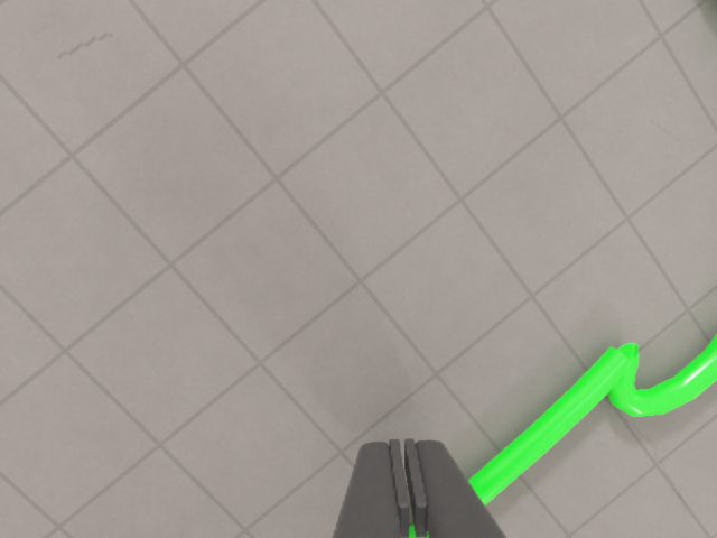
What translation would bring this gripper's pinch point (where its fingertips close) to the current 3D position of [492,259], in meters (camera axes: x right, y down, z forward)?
(0.019, -0.039, 0.000)

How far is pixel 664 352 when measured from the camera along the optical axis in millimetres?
121

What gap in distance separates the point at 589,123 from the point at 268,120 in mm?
64

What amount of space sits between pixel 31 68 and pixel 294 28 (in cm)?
4.6

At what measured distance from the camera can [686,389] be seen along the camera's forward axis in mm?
117

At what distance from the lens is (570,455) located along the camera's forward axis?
0.402ft

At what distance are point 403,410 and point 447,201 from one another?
4.4cm

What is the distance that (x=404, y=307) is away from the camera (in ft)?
0.367

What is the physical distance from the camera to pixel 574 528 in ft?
0.412

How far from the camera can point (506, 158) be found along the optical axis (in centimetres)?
11.0

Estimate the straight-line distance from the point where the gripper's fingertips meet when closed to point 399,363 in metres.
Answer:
0.018

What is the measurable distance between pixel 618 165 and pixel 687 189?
0.017m

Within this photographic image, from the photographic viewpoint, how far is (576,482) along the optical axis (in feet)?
0.406

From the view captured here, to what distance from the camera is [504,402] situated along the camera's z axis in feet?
0.388

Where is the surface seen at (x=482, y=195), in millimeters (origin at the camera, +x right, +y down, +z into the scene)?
(25, -15, 110)

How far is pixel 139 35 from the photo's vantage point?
0.318 ft

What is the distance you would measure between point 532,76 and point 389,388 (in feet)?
0.225

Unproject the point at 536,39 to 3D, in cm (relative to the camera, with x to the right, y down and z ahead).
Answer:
(3.4, -4.4, 10.6)

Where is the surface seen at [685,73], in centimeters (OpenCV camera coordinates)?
(6.6, -4.0, 11.2)

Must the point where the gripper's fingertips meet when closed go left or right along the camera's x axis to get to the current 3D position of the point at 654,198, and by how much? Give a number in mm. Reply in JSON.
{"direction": "right", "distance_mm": 53}
